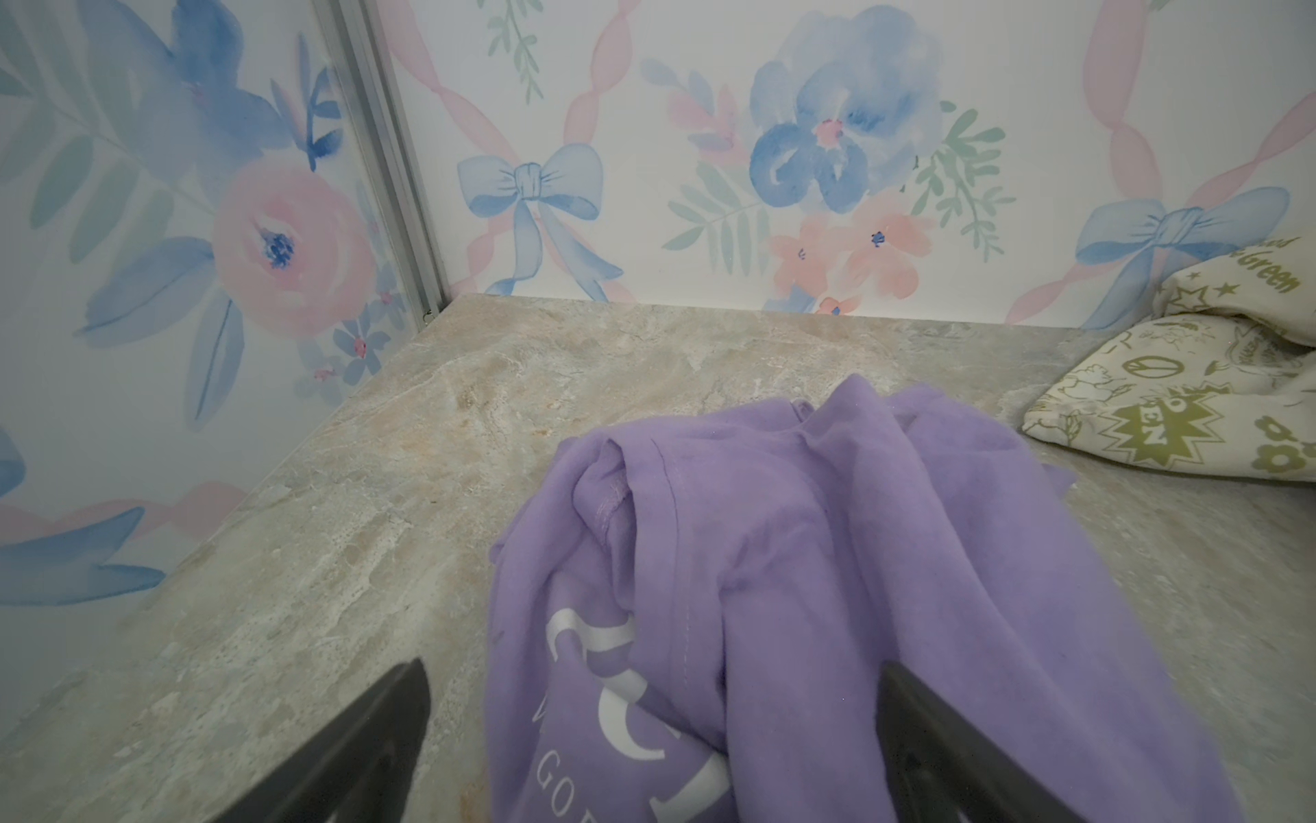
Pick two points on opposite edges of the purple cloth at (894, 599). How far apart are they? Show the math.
Actual size ≈ 23.2 cm
Edges: (491, 599), (1123, 599)
Apparent size = 1123 - 491 = 632 px
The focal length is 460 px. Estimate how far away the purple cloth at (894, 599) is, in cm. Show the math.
Depth = focal length × actual size / apparent size = 460 × 23.2 / 632 = 16.9 cm
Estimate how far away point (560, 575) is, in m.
0.190
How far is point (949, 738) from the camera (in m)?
0.071
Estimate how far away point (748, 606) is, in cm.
16.0
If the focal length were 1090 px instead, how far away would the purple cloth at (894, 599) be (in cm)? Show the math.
Depth = focal length × actual size / apparent size = 1090 × 23.2 / 632 = 40.0 cm
